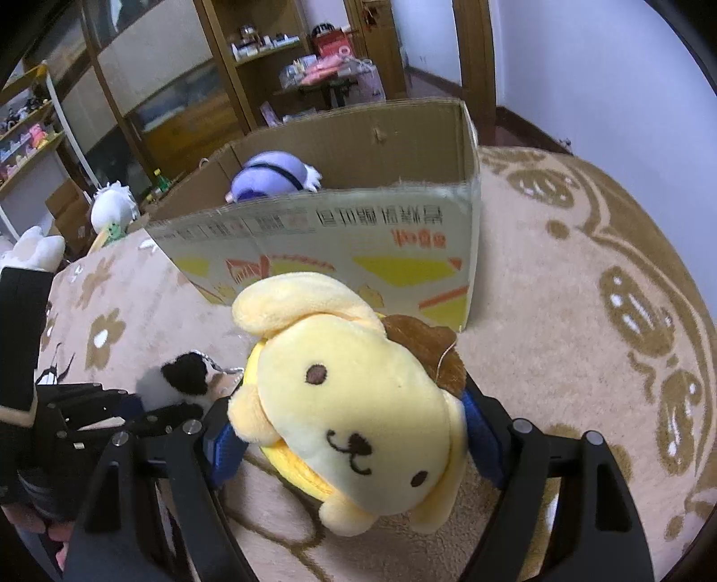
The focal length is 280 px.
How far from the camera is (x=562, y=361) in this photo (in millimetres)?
144

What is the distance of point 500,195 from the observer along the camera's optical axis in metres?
0.252

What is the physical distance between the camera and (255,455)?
0.156 metres

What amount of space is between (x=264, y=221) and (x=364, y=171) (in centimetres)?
15.0

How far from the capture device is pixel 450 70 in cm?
140.4

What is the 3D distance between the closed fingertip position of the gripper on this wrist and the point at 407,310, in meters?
0.058

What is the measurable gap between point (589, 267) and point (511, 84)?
6.339 feet

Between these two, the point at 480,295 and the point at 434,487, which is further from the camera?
the point at 480,295

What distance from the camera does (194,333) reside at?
23.4cm

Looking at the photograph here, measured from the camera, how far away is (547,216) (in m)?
0.220

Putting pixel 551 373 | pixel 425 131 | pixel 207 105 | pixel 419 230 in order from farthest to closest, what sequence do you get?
pixel 207 105 > pixel 425 131 > pixel 551 373 > pixel 419 230

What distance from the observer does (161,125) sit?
3.281ft

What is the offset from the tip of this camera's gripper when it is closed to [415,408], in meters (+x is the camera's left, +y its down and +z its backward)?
(-0.015, -0.005, 0.057)

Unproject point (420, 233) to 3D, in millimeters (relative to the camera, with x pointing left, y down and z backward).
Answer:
(-28, -28, -117)

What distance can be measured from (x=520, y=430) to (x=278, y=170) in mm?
229

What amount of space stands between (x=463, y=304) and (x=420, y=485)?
0.355 feet

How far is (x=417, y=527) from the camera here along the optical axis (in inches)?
2.72

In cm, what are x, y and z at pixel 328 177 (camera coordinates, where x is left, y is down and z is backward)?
(2.9, -12.2, -26.2)

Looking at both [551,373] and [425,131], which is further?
[425,131]

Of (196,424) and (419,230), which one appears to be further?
(419,230)

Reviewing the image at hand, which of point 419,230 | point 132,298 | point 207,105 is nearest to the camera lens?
point 419,230

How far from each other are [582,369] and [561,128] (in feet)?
5.115

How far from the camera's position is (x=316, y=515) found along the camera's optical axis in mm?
127

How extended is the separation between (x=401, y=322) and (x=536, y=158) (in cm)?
36.8

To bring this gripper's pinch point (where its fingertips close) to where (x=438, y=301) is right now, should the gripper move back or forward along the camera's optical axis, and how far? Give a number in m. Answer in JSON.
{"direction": "forward", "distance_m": 0.025}

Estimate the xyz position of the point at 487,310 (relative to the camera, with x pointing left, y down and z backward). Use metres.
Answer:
(-0.092, 0.010, -0.180)

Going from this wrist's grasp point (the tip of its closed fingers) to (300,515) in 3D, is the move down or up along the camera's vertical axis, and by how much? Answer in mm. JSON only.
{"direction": "down", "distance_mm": 98}
